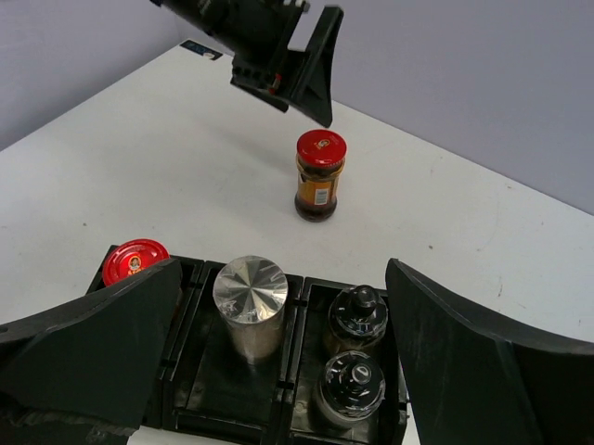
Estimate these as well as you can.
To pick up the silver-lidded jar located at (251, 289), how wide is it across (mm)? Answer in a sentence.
To grasp the silver-lidded jar located at (251, 289), the gripper must open about 61 mm.
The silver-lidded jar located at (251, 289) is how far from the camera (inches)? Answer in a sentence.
In this image, the depth of the silver-lidded jar located at (251, 289) is roughly 13.2 in.
